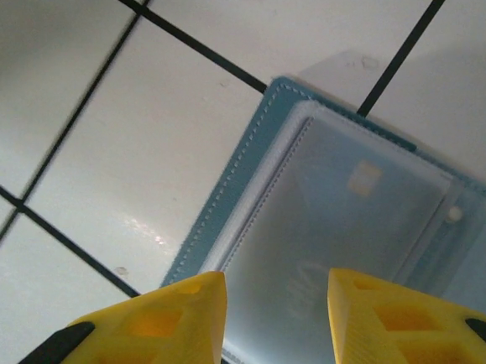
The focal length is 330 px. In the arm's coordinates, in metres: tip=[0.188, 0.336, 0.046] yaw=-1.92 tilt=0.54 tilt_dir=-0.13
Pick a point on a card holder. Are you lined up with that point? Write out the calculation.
Card holder: at (335, 200)
Spot straight below the gripper: (284, 265)
Error right in the picture ≈ 0.018 m
Error up in the picture ≈ 0.024 m
Picture right, in the arm's axes = (cos(yaw), sin(yaw)) = (cos(-1.92), sin(-1.92)) = (-0.342, -0.940)
Picture up, in the arm's axes = (-sin(yaw), cos(yaw)) = (0.940, -0.342)
Move = error right × picture right + error up × picture up = 0.018 × (-0.342, -0.940) + 0.024 × (0.940, -0.342) = (0.016, -0.025) m
Goal = tip + move = (0.188, 0.336) + (0.016, -0.025) = (0.204, 0.311) m
Length of the move = √(0.016² + (-0.025)²) = 0.030 m
Lined up (within 0.02 m)? 0.030 ≥ 0.02, so no
